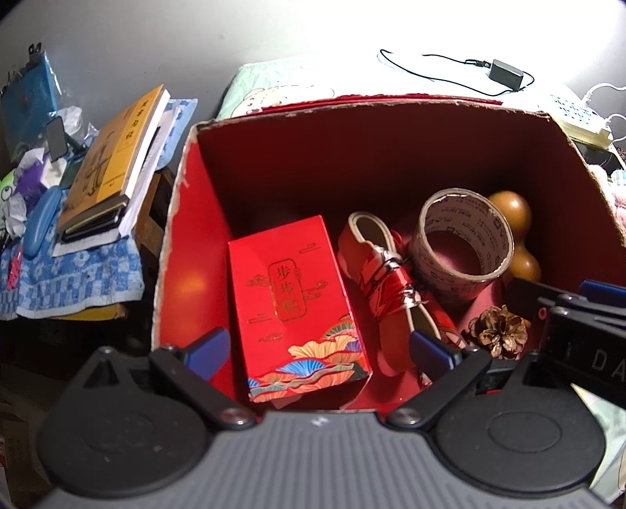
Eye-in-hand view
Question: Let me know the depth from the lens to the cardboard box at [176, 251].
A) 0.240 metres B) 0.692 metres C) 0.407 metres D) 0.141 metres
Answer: D) 0.141 metres

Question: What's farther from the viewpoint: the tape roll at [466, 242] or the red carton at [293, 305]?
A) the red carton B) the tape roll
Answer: B) the tape roll

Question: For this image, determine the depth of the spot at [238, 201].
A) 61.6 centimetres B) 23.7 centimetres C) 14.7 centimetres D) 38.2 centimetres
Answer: B) 23.7 centimetres

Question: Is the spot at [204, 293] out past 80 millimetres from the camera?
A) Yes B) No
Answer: A) Yes

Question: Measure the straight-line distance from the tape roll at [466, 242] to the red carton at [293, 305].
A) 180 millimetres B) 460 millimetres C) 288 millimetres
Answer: A) 180 millimetres

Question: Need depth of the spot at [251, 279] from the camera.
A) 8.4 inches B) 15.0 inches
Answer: A) 8.4 inches

